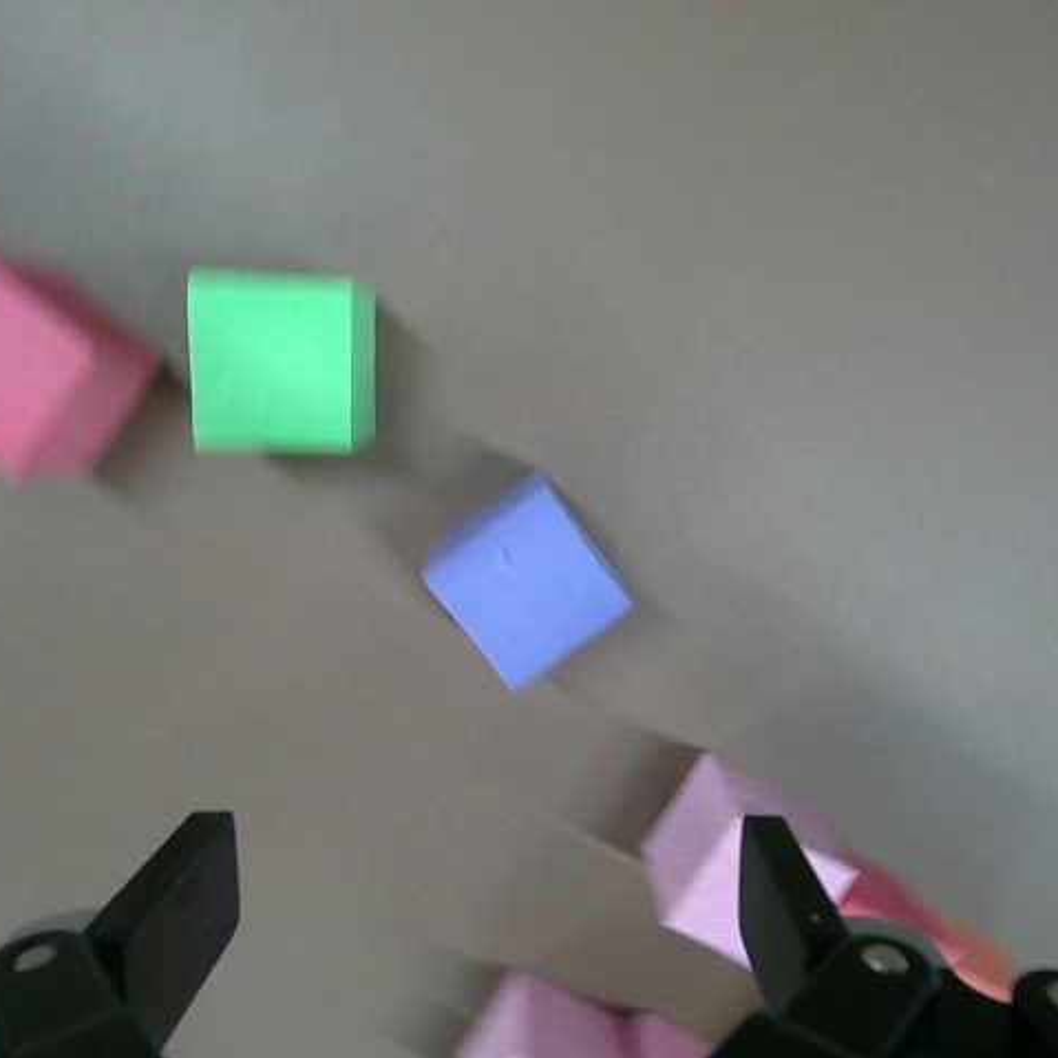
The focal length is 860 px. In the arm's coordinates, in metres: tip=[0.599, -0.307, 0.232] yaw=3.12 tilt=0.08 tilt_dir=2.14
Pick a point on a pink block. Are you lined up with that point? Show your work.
Pink block: at (7, 354)
Spot straight below the gripper: (495, 630)
Error right in the picture ≈ -0.178 m
Error up in the picture ≈ 0.109 m
Picture right, in the arm's axes = (cos(yaw), sin(yaw)) = (cos(3.12), sin(3.12)) = (-1.000, 0.022)
Picture up, in the arm's axes = (-sin(yaw), cos(yaw)) = (-0.022, -1.000)
Move = error right * picture right + error up * picture up = -0.178 * (-1.000, 0.022) + 0.109 * (-0.022, -1.000) = (0.176, -0.113) m
Goal = tip + move = (0.599, -0.307) + (0.176, -0.113) = (0.775, -0.420) m
Length of the move = sqrt(0.176^2 + (-0.113)^2) = 0.209 m
Lined up (within 0.02 m)? 0.209 >= 0.02, so no
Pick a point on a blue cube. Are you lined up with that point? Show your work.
Blue cube: at (522, 579)
Spot straight below the gripper: (495, 630)
Error right in the picture ≈ 0.011 m
Error up in the picture ≈ 0.019 m
Picture right, in the arm's axes = (cos(yaw), sin(yaw)) = (cos(3.12), sin(3.12)) = (-1.000, 0.022)
Picture up, in the arm's axes = (-sin(yaw), cos(yaw)) = (-0.022, -1.000)
Move = error right * picture right + error up * picture up = 0.011 * (-1.000, 0.022) + 0.019 * (-0.022, -1.000) = (-0.011, -0.019) m
Goal = tip + move = (0.599, -0.307) + (-0.011, -0.019) = (0.588, -0.326) m
Length of the move = sqrt((-0.011)^2 + (-0.019)^2) = 0.022 m
Lined up (within 0.02 m)? 0.022 >= 0.02, so no
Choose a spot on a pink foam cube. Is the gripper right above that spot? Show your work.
Pink foam cube: at (531, 1021)
Spot straight below the gripper: (495, 630)
Error right in the picture ≈ 0.011 m
Error up in the picture ≈ -0.200 m
Picture right, in the arm's axes = (cos(yaw), sin(yaw)) = (cos(3.12), sin(3.12)) = (-1.000, 0.022)
Picture up, in the arm's axes = (-sin(yaw), cos(yaw)) = (-0.022, -1.000)
Move = error right * picture right + error up * picture up = 0.011 * (-1.000, 0.022) + (-0.200) * (-0.022, -1.000) = (-0.007, 0.200) m
Goal = tip + move = (0.599, -0.307) + (-0.007, 0.200) = (0.592, -0.107) m
Length of the move = sqrt((-0.007)^2 + 0.200^2) = 0.200 m
Lined up (within 0.02 m)? 0.200 >= 0.02, so no
